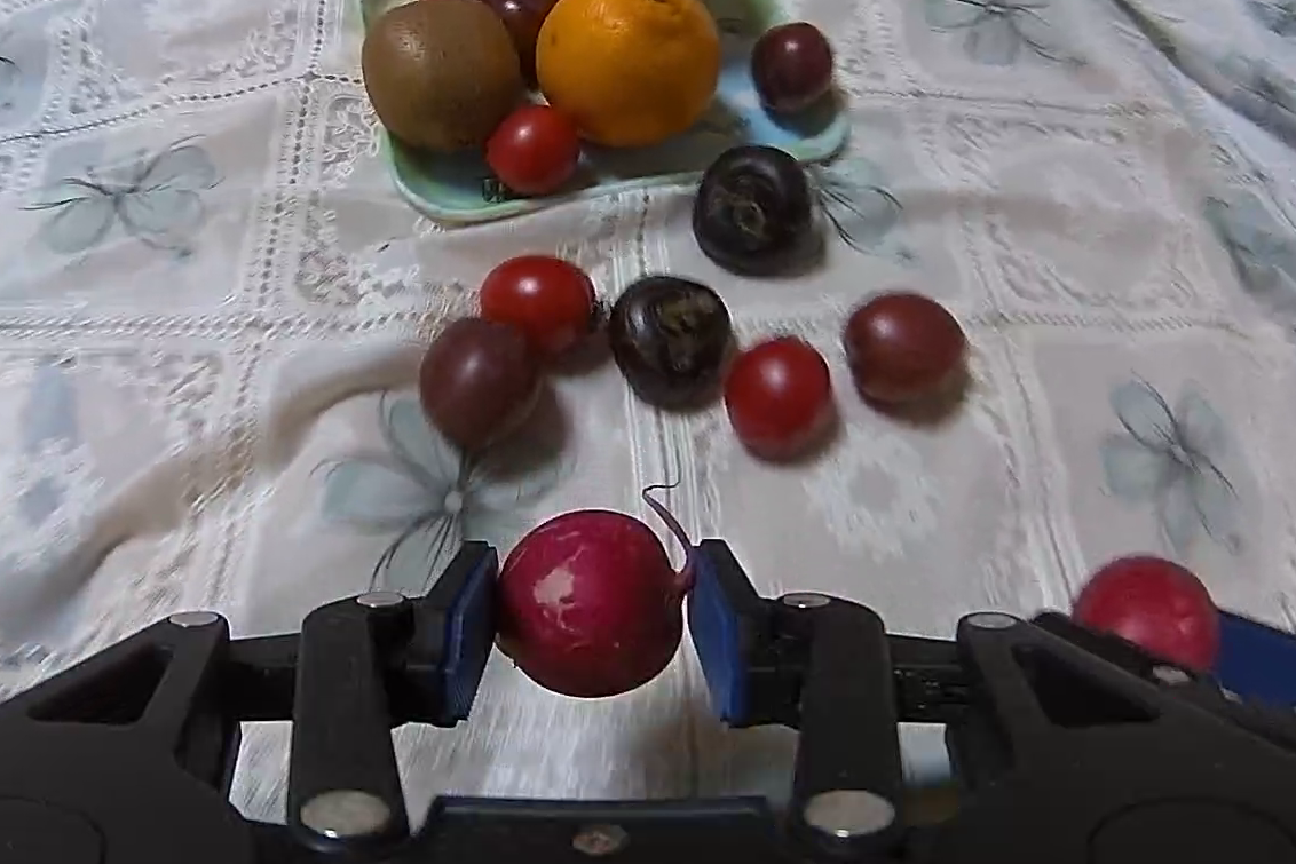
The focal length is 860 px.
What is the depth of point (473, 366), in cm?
24.3
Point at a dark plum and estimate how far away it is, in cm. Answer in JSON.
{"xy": [479, 379], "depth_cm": 24.2}
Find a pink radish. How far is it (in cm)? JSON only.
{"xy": [590, 616], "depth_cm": 13.2}
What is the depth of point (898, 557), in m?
0.25
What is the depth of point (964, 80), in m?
0.36
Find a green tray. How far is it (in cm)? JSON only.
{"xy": [433, 196], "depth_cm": 30.0}
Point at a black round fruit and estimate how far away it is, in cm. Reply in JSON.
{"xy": [670, 339], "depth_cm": 26.5}
